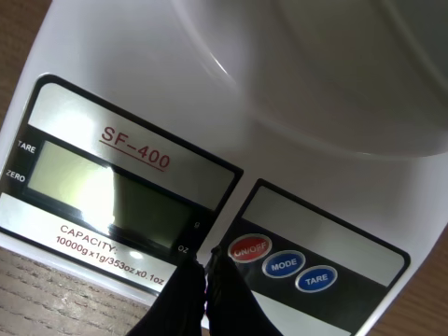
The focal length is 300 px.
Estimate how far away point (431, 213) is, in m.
0.109
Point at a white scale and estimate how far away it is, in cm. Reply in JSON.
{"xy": [143, 173], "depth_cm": 9.8}
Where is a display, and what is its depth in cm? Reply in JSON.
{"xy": [124, 208], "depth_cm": 10.0}
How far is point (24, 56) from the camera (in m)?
0.106
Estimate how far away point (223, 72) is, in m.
0.089
